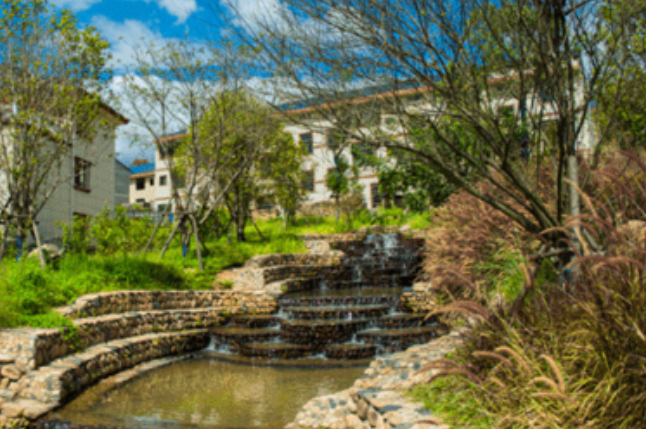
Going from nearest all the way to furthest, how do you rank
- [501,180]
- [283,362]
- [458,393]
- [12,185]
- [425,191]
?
[458,393]
[501,180]
[283,362]
[12,185]
[425,191]

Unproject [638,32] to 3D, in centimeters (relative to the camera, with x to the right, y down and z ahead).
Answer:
(367, -219, 906)

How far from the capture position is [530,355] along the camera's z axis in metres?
5.57

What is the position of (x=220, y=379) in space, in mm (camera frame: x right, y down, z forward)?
(-1730, 2737, 11809)

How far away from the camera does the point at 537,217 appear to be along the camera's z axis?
704 centimetres

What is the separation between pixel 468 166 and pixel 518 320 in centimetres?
224

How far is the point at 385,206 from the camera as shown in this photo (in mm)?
38361

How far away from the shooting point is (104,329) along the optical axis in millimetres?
12713

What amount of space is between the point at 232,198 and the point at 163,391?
51.3 ft

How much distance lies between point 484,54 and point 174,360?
8.75 m

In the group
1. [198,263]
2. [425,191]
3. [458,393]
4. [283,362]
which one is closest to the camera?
[458,393]

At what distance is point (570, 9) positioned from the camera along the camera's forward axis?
6.68 metres

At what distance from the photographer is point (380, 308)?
15.5 metres

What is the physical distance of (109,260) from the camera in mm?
16675

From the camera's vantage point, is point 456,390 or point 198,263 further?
point 198,263

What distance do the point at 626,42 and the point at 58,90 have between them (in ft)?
40.7

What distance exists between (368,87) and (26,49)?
1140 cm

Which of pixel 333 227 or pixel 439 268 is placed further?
pixel 333 227

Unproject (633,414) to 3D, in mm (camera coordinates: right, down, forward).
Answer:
(1685, 1104, 4358)

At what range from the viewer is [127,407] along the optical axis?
32.5 feet

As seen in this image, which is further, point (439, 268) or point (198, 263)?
point (198, 263)

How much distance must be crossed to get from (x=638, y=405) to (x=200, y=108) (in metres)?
17.4

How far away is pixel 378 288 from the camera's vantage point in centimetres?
2024
